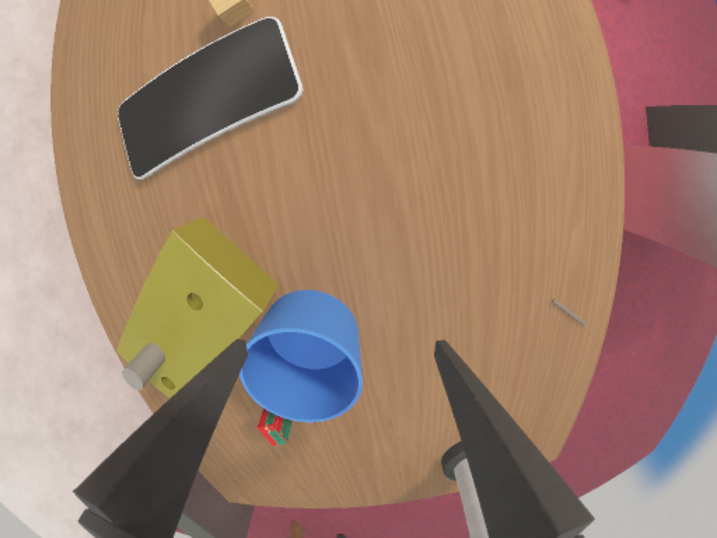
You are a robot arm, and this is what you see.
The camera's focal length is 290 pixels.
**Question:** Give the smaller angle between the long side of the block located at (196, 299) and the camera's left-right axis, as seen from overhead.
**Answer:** 46°

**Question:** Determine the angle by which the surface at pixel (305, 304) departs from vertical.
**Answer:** 2°

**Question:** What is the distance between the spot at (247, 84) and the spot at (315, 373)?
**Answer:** 0.242 m

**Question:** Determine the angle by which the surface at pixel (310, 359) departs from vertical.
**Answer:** 90°

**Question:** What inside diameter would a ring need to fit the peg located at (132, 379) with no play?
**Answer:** 0.021 m

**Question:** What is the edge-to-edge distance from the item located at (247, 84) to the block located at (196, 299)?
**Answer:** 0.054 m

